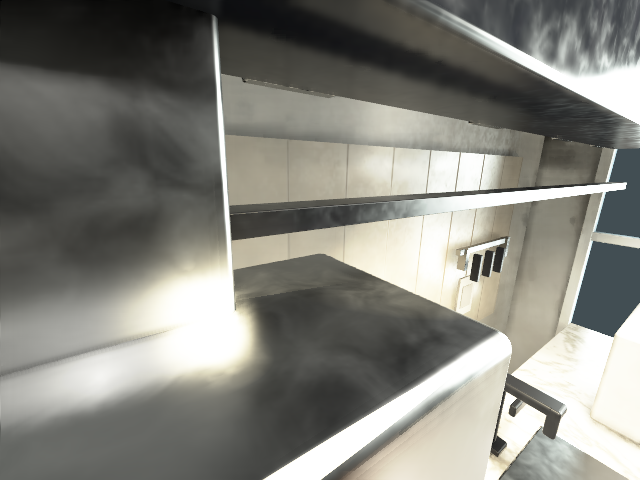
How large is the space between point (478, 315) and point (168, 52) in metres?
2.016

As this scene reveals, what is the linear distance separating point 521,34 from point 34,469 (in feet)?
1.464

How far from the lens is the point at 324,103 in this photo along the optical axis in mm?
871

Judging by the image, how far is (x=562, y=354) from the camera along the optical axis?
1.483 meters

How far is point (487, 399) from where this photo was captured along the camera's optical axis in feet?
0.717

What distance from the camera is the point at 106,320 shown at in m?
0.201

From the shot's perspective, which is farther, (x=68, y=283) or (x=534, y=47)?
(x=534, y=47)

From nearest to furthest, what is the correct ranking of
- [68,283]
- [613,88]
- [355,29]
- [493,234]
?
[68,283] → [355,29] → [613,88] → [493,234]

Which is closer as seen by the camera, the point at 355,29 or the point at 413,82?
the point at 355,29

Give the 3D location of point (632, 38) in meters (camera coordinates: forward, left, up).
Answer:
(0.447, -0.491, 0.317)

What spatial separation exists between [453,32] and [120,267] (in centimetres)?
30.2

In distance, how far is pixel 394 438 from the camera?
5.96 inches

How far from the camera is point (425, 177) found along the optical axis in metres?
1.181

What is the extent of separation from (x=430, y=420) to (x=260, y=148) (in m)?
0.721

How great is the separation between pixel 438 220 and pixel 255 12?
1.255 metres

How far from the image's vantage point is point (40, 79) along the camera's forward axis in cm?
15.8

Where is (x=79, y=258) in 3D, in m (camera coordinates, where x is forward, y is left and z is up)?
(0.185, 0.157, -0.012)

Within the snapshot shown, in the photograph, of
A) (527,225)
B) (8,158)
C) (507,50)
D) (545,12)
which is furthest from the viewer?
(527,225)

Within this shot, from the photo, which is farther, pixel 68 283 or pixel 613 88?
pixel 613 88

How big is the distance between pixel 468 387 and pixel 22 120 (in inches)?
12.41

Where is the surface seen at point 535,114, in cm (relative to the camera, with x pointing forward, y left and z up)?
(53.4, -40.5, 23.6)

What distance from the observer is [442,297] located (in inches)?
58.03

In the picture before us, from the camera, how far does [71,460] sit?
12.7 centimetres
